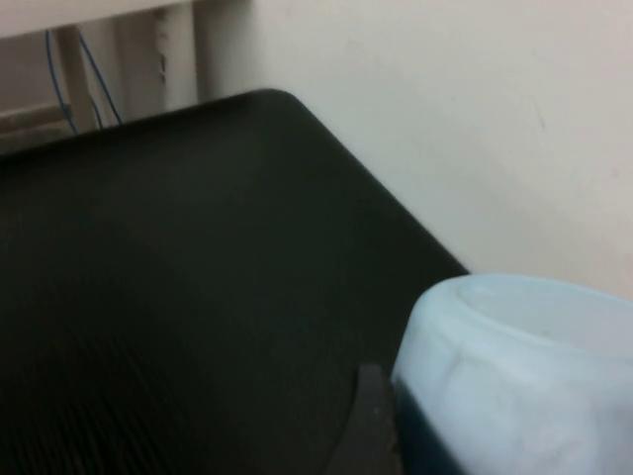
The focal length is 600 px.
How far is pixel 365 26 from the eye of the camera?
442mm

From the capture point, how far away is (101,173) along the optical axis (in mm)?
477

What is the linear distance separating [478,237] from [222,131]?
0.242m

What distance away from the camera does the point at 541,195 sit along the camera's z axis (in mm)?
361

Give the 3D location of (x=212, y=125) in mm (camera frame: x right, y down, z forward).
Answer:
(-86, -106, 532)

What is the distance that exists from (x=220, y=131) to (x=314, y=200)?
0.114m

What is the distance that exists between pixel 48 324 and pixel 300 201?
20.4 centimetres

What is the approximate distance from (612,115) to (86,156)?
15.02 inches

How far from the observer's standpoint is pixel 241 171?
496 mm

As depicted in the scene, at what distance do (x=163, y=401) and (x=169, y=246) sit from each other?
4.77 inches

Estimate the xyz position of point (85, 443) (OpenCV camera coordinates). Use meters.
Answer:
(-0.124, 0.111, 0.335)

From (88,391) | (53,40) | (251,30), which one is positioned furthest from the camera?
(53,40)

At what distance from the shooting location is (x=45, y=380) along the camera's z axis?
0.358 meters

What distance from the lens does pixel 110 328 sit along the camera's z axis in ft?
1.264

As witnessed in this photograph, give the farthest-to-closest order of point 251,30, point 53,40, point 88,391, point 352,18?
point 53,40 → point 251,30 → point 352,18 → point 88,391

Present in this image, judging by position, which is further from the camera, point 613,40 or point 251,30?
point 251,30

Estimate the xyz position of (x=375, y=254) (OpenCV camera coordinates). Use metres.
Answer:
(0.050, 0.008, 0.449)

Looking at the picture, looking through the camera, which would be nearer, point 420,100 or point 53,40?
point 420,100

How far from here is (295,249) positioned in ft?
1.460

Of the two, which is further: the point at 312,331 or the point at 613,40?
the point at 312,331

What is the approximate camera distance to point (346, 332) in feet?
1.314

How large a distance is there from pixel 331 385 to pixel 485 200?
0.160 meters

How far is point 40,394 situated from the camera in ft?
1.153
